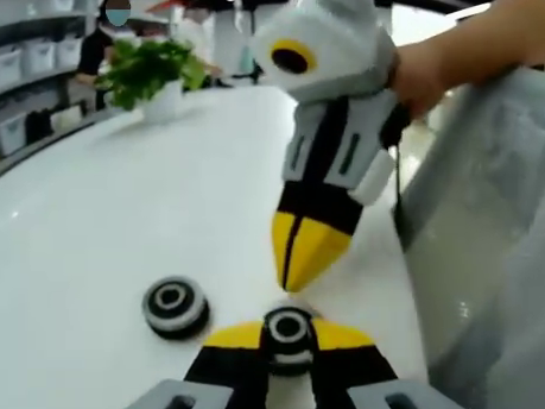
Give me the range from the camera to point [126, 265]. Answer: Approx. 0.190 m.
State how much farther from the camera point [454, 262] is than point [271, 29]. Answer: Approx. 0.048 m.
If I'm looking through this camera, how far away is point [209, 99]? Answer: Approx. 1.148 m.
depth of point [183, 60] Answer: Approx. 0.631 m.
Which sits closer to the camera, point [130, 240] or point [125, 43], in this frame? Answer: Point [130, 240].
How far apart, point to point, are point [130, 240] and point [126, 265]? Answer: Approx. 0.038 m.
